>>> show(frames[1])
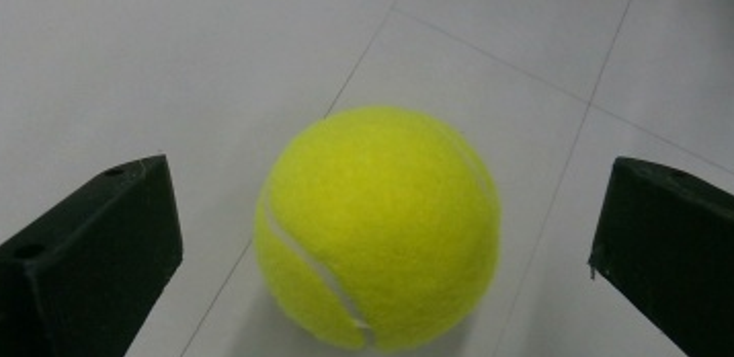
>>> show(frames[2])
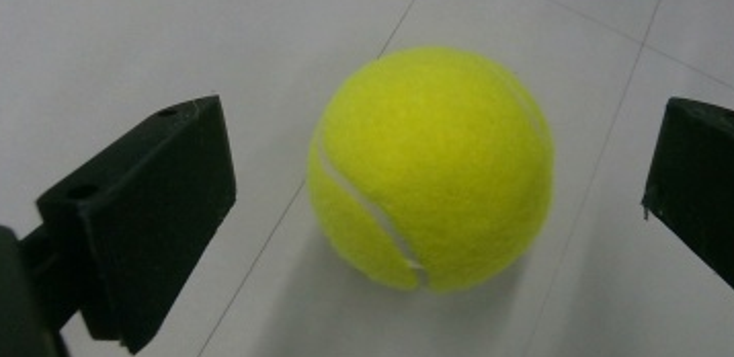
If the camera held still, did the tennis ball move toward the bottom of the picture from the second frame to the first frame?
yes
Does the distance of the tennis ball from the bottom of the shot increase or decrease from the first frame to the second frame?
increase
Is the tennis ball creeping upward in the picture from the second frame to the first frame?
no
